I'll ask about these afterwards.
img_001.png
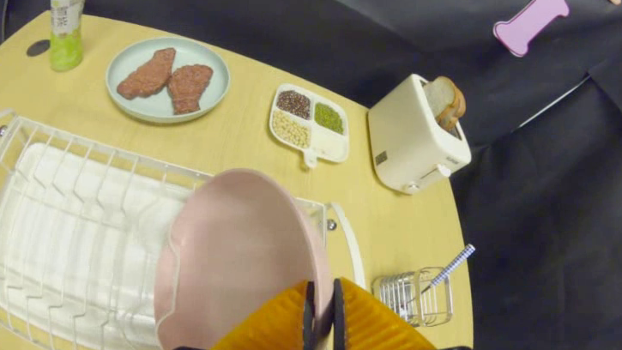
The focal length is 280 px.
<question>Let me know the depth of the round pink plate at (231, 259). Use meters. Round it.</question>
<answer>0.21 meters</answer>
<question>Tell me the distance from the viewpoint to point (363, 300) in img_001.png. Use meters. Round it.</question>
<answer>0.12 meters</answer>
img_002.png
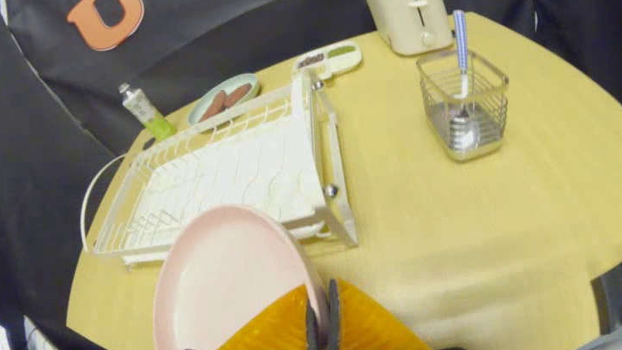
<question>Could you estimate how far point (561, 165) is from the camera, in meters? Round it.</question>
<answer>0.20 meters</answer>
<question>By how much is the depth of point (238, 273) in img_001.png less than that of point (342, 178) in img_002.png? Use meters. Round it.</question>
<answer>0.09 meters</answer>
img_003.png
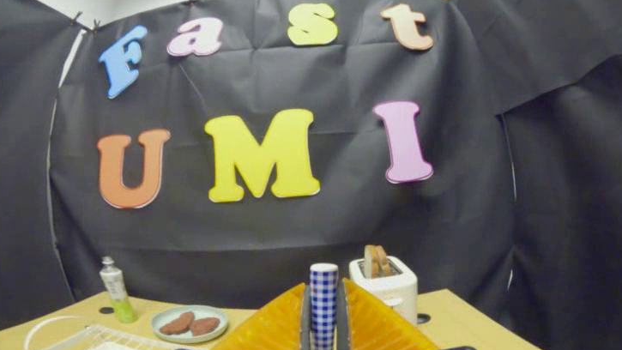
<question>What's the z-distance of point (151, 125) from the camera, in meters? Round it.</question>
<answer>0.82 meters</answer>
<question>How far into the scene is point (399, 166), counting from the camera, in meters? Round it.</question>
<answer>0.81 meters</answer>
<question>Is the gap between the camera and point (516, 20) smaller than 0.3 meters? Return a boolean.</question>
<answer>false</answer>
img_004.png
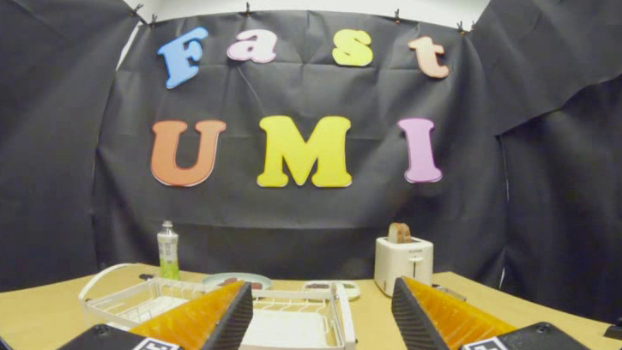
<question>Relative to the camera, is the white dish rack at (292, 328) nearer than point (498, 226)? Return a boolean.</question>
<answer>true</answer>
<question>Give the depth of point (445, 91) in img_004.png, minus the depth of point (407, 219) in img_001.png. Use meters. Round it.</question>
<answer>0.51 meters</answer>
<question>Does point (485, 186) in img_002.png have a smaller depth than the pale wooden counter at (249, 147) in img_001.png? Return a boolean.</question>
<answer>true</answer>
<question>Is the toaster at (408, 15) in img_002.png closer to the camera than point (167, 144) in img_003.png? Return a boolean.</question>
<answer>true</answer>
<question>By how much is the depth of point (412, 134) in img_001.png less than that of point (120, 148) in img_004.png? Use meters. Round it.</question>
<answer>0.50 meters</answer>
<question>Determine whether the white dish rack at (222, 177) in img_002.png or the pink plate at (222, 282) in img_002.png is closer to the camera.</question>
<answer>the pink plate</answer>
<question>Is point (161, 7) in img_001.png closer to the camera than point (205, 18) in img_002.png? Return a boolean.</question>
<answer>true</answer>
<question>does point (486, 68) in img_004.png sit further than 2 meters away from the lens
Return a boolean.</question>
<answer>false</answer>
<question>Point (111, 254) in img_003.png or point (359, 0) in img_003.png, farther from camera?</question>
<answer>point (359, 0) in img_003.png</answer>
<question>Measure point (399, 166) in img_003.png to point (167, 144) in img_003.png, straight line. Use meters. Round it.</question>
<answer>0.74 meters</answer>
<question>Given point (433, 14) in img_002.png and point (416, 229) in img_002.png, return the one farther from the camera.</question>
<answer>point (433, 14) in img_002.png</answer>
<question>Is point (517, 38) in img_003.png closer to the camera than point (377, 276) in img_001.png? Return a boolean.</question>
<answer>false</answer>
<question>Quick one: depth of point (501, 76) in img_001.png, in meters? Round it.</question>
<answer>0.61 meters</answer>
